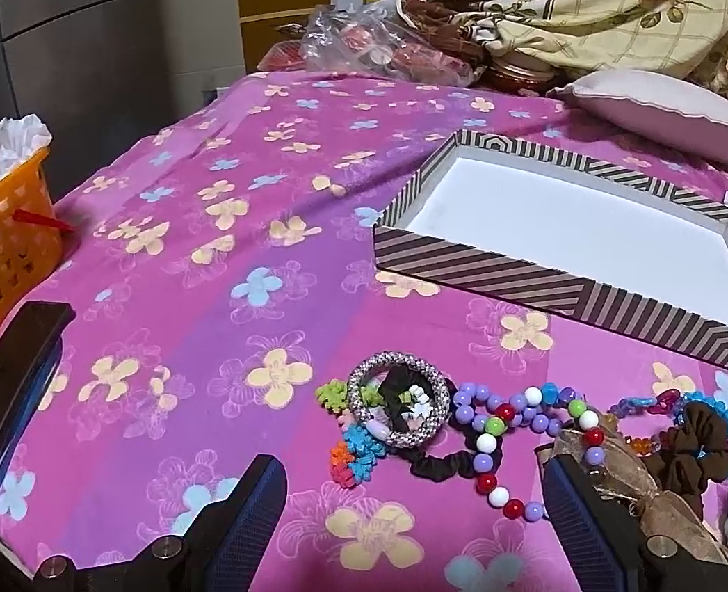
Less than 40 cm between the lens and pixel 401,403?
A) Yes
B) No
A
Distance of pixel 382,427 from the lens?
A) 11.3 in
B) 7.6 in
B
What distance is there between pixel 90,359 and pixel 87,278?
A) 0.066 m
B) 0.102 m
B
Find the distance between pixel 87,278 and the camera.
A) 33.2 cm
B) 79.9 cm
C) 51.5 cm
A
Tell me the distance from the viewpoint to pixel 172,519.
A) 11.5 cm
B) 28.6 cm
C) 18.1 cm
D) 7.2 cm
C
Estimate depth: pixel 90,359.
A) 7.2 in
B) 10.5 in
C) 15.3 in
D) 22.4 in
B
